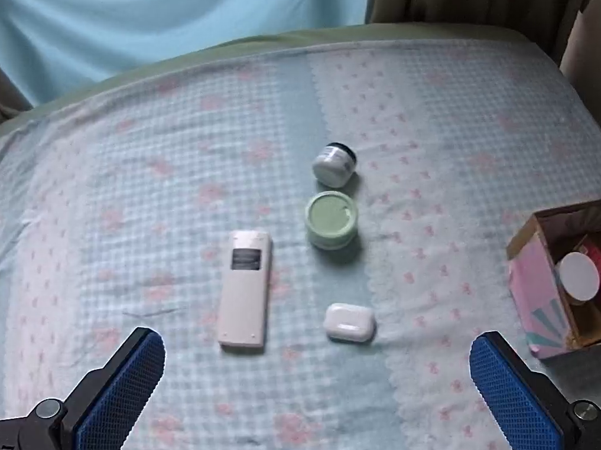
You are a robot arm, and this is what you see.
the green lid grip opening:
6 centimetres
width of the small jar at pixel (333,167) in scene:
5 centimetres
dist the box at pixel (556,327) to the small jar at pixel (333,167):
36 centimetres
